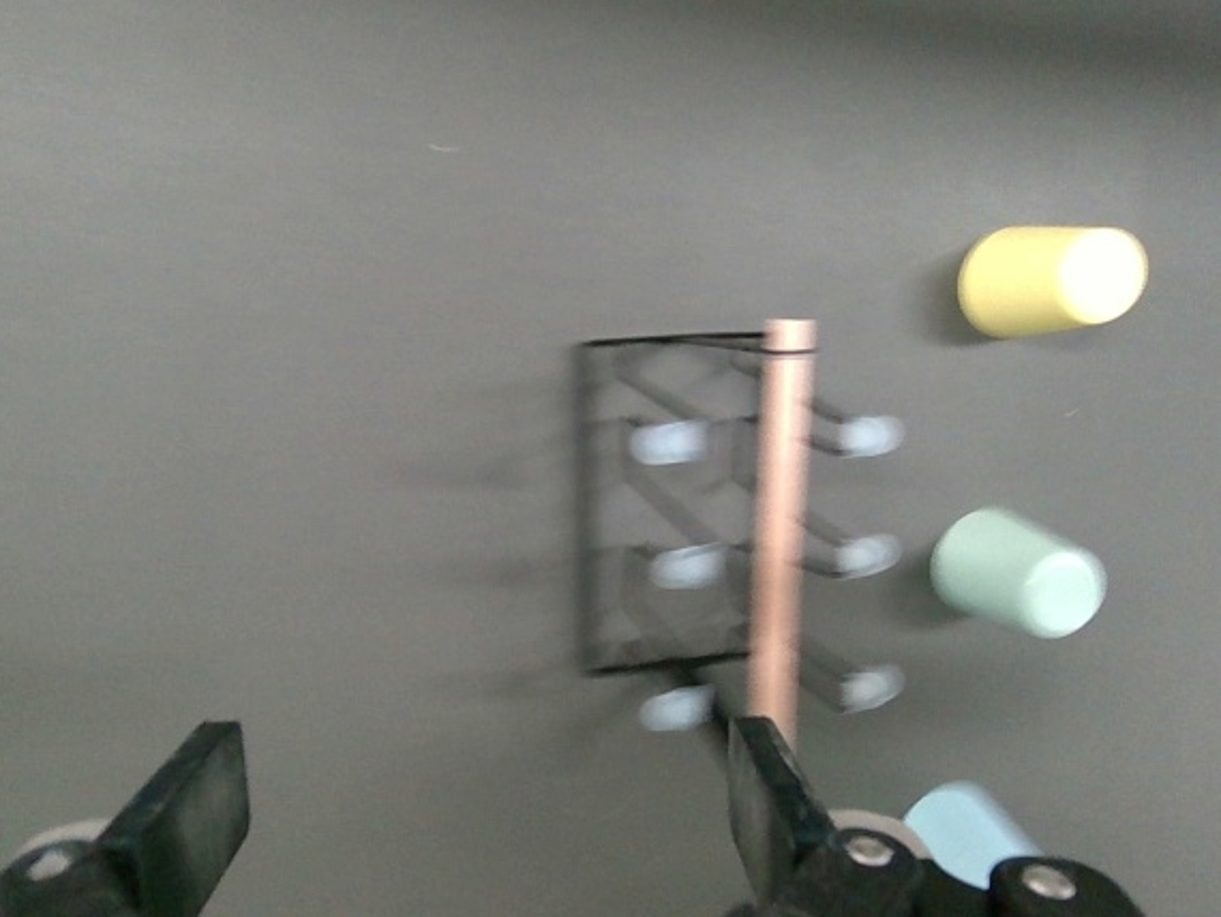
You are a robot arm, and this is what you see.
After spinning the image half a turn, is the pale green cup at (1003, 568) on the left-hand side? Yes.
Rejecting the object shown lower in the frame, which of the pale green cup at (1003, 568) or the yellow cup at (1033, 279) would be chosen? The yellow cup.
